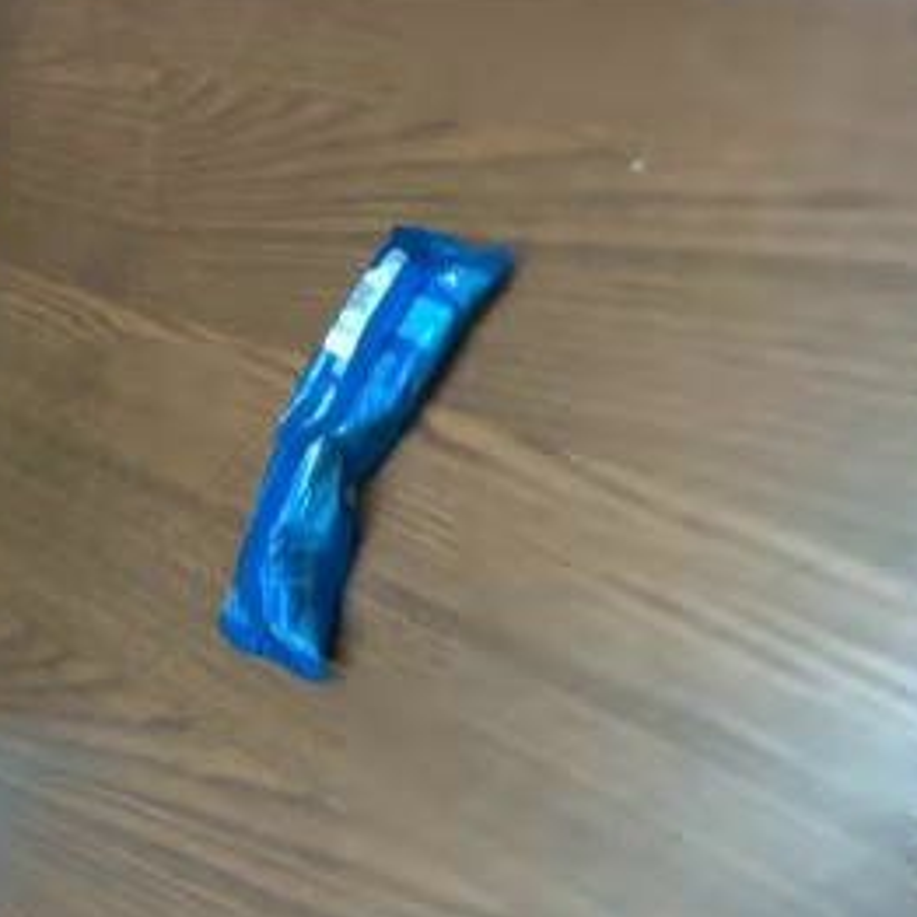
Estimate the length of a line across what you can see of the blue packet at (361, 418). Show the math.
Real size ≈ 18.7 cm
Opposite edges: (252, 656), (445, 237)
Size in pixels = √((445 − 252)² + (656 − 237)²) = 461 px
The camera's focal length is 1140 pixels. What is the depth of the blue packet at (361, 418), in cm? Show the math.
Distance = focal length × real size ÷ size in pixels = 1140 × 18.7 ÷ 461 = 46.2 cm
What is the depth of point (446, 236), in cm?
47.2
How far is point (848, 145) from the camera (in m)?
0.404
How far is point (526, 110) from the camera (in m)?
0.474
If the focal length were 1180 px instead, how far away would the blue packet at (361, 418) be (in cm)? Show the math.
Distance = focal length × real size ÷ size in pixels = 1180 × 18.7 ÷ 461 = 47.9 cm
